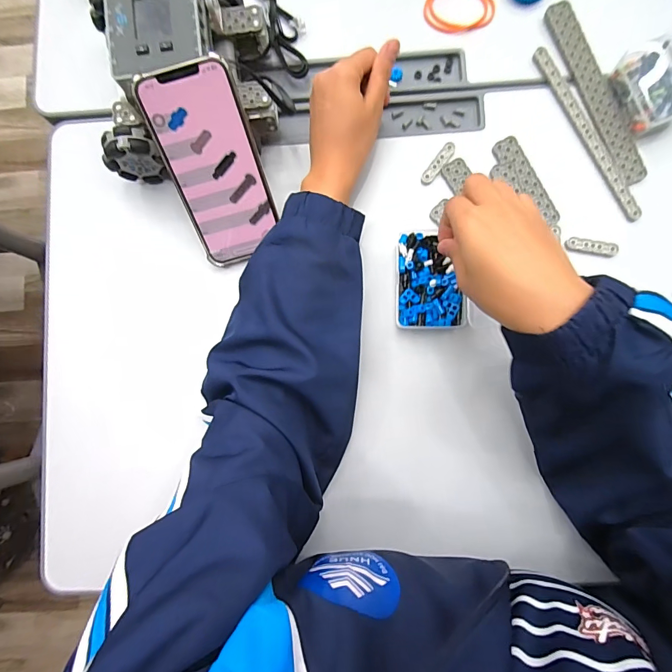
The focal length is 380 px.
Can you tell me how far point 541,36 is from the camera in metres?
0.39

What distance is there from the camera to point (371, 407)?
0.37 m

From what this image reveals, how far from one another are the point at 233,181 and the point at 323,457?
263 mm

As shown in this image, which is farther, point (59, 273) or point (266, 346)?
point (59, 273)

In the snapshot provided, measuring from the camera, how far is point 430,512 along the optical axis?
359 mm

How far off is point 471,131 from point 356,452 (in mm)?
347

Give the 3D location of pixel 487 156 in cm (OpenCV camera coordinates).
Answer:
(15.4, -18.1, 38.6)

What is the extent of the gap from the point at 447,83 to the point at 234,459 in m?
0.42

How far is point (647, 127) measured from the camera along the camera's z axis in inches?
14.49

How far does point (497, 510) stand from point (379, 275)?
25.4 centimetres

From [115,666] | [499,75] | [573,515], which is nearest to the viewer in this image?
[115,666]

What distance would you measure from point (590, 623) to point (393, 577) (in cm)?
11.4

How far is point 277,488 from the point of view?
0.874 ft

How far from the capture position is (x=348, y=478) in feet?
1.18

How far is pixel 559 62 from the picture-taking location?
388 mm

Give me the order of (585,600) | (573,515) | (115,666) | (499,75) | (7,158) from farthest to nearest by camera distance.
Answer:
(7,158), (499,75), (573,515), (585,600), (115,666)

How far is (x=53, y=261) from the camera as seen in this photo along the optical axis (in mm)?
411

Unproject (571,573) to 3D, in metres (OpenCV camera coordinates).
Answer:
(0.216, 0.218, 0.341)

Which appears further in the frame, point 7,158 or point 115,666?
point 7,158

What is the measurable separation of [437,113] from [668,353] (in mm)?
314

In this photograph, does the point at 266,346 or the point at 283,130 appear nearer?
the point at 266,346

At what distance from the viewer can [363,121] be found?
1.129 feet

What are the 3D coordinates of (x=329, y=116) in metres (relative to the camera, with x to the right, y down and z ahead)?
(-0.005, -0.193, 0.339)
